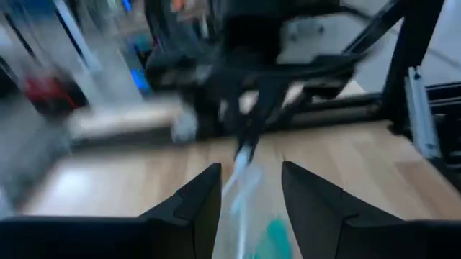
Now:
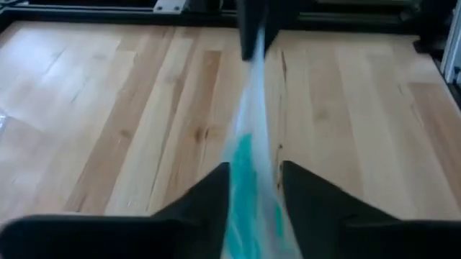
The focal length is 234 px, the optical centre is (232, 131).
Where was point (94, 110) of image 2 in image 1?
hidden
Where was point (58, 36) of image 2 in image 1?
[94, 169]
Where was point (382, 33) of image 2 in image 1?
[359, 122]
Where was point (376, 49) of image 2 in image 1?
[358, 137]
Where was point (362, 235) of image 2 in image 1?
on the gripper
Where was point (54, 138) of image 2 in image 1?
out of view
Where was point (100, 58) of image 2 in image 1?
[131, 184]
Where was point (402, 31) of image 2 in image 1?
[374, 118]
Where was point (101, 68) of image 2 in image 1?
[133, 194]
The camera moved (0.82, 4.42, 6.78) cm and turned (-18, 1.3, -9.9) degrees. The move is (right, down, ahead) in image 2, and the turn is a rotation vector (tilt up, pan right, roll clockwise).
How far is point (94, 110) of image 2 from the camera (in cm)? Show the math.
Same point in image 1: hidden, so can't triangulate
Depth ≈ 31.4 cm
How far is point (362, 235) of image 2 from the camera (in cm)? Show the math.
Same point in image 1: it moves with the camera, so can't triangulate
Depth ≈ 5.0 cm
